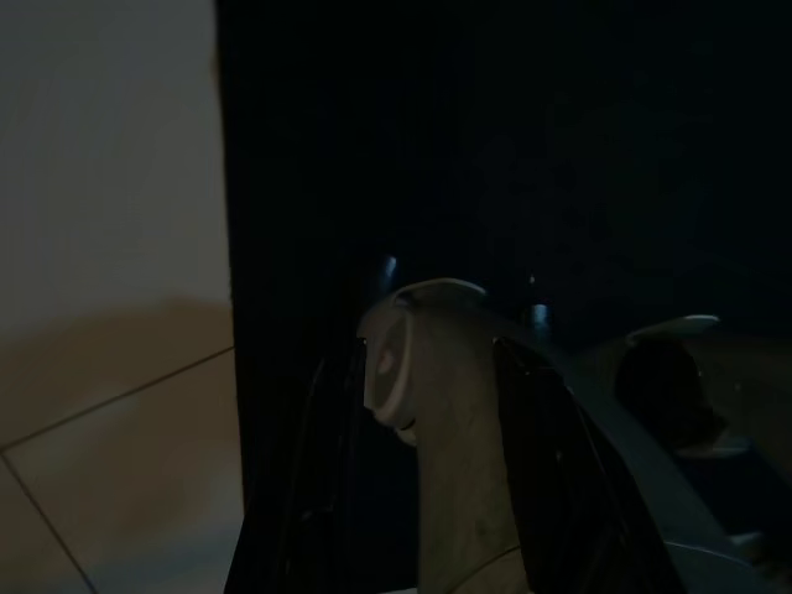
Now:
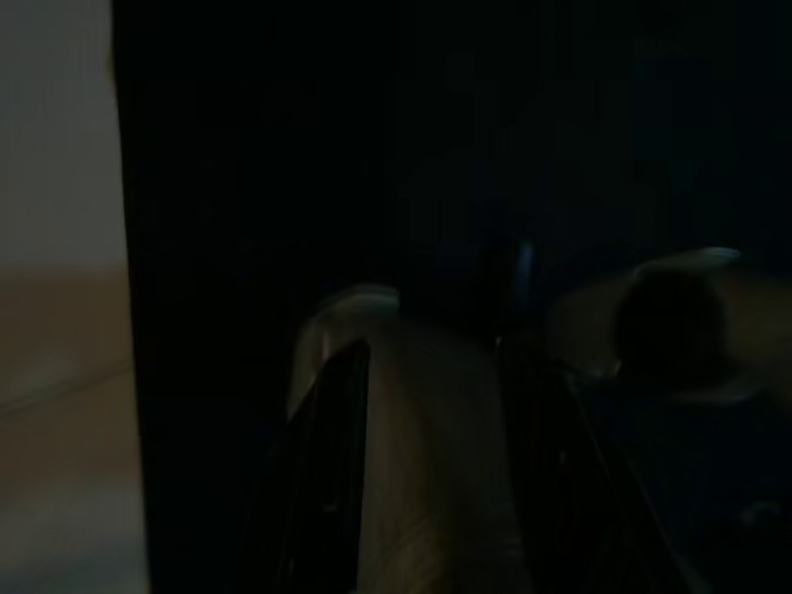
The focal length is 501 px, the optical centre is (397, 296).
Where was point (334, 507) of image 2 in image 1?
on the gripper
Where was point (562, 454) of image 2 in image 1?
on the gripper
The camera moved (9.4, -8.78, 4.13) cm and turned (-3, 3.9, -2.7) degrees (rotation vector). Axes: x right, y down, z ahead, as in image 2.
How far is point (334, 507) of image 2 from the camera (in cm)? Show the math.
Same point in image 1: it moves with the camera, so can't triangulate
Depth ~ 6.7 cm
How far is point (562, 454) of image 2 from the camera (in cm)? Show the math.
Same point in image 1: it moves with the camera, so can't triangulate
Depth ~ 7.5 cm
